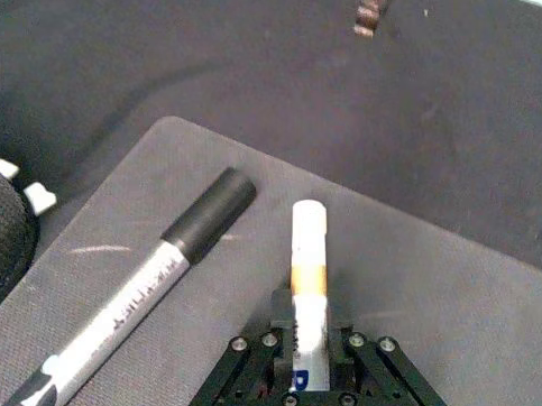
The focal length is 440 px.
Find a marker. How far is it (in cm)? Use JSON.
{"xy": [310, 360], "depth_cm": 14.6}
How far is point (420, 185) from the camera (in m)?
0.22
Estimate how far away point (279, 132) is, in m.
0.24
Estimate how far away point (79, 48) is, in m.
0.27
